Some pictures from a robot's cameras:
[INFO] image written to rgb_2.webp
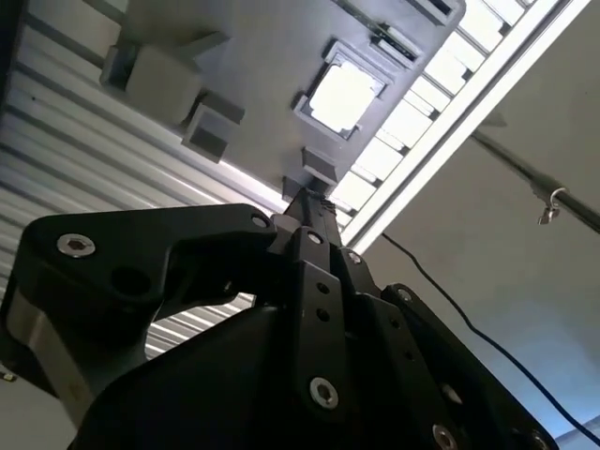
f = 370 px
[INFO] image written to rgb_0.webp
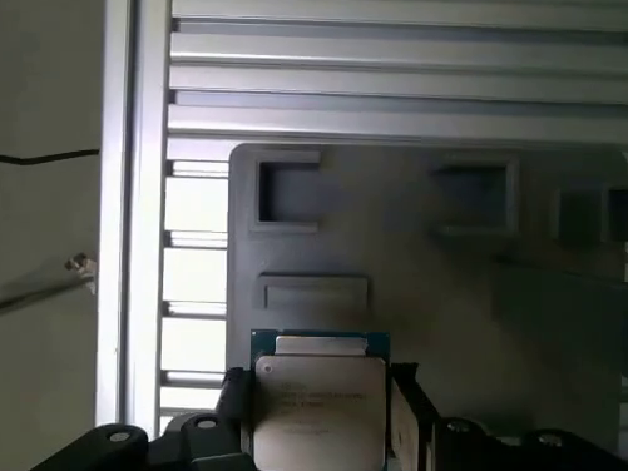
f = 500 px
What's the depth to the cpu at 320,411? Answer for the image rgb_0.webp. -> 15.7 cm.
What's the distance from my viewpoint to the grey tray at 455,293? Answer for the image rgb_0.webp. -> 27.5 cm.
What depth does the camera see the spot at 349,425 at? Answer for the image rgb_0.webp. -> 15.7 cm.
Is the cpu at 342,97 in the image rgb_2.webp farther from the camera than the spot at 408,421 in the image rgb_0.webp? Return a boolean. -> True
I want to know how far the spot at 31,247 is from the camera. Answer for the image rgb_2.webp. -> 6.6 cm.
